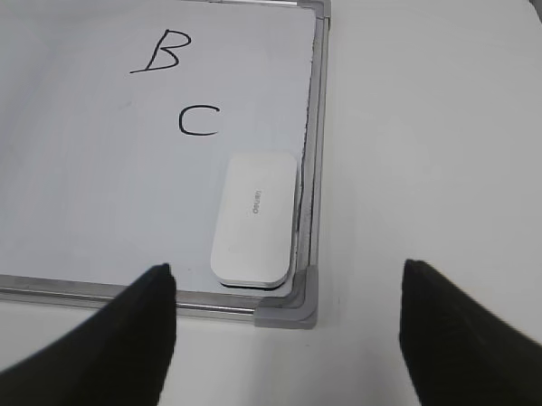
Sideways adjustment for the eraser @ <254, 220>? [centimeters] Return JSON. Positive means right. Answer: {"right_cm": -2.3}
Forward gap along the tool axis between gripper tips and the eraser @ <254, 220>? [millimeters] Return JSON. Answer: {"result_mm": 226}
